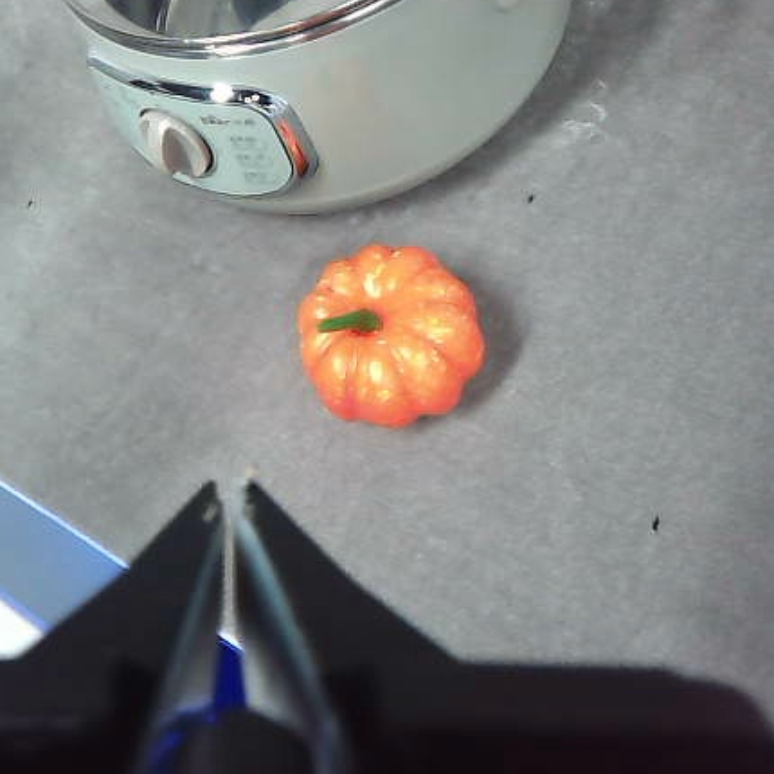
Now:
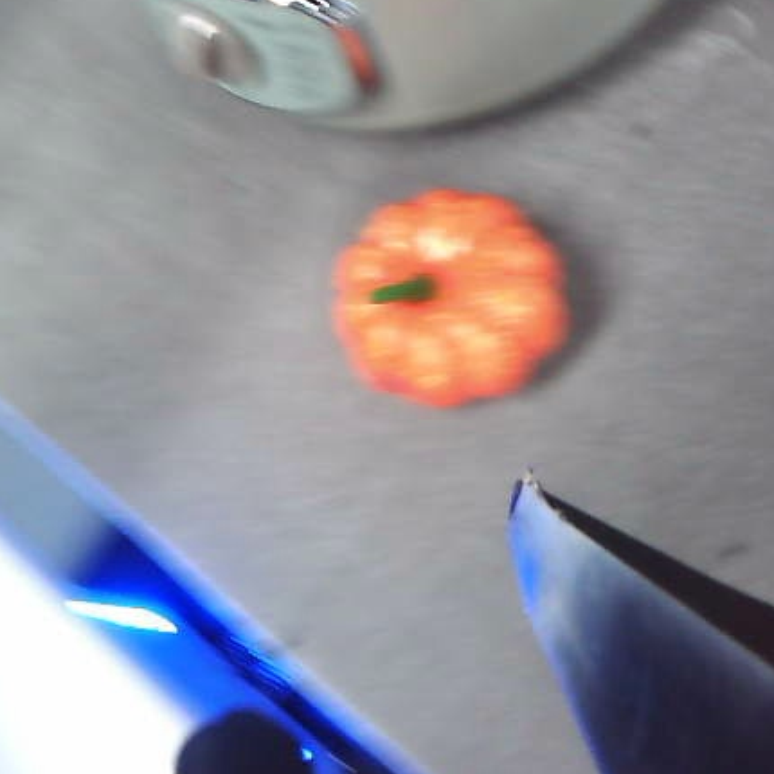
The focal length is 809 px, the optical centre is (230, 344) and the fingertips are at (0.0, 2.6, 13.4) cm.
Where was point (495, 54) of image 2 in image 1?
[402, 138]
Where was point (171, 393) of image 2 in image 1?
[159, 448]
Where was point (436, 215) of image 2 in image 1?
[370, 264]
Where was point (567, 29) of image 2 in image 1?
[456, 117]
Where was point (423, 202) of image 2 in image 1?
[358, 256]
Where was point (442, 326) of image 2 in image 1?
[384, 349]
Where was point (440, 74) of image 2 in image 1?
[361, 157]
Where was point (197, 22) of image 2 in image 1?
[159, 124]
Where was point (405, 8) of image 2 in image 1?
[327, 101]
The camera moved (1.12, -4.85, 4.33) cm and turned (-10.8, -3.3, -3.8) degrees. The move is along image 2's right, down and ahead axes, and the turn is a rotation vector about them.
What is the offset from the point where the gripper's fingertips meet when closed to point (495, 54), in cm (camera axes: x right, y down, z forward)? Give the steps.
Same point in image 1: (402, 138)
Lens distortion: small
Without the rotation = (402, 138) rotated by (10.8, 3.3, 3.8) degrees = (485, -24)
Disparity in y = -24 - 54 = -78 px
Pixels from centre = -24 - 344 = -368 px
Depth = (focal length × move down - pixels from centre × move ahead) / disparity = (809 × (-4.85) - (-368) × 4.33) / (-78) = (-3923.65 - (-1593.44)) / (-78) = -2330.21 / (-78) = 29.9 cm
Right of the camera ≈ 9.7 cm
Down from the camera ≈ -10.6 cm
Offset = (right, down, depth) - fingertips = (9.7, -10.6, 29.9) - (0.0, 2.6, 13.4) = (9.7, -13.2, 16.5) cm
Would the fingertips close on that exact spot? no
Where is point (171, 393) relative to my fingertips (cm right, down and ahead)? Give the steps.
Same point in image 1: (159, 448)
Lens distortion: small
Without the rotation = (159, 448) rotated by (10.8, 3.3, 3.8) degrees = (205, 292)
Disparity in y = 292 - 393 = -101 px
Pixels from centre = 292 - 344 = -52 px
Depth = (focal length × move down - pixels from centre × move ahead) / disparity = (809 × (-4.85) - (-52) × 4.33) / (-101) = (-3923.65 - (-225.16)) / (-101) = -3698.49 / (-101) = 36.6 cm
Right of the camera = (x - centre x) × depth / focal length = (171 - 230) × 36.6 / 809 = -2.7 cm
Down from the camera = (y - centre y) × depth / focal length = (393 - 344) × 36.6 / 809 = 2.2 cm
Offset = (right, down, depth) - fingertips = (-2.7, 2.2, 36.6) - (0.0, 2.6, 13.4) = (-2.7, -0.4, 23.2) cm
Would the fingertips close on that exact spot? no
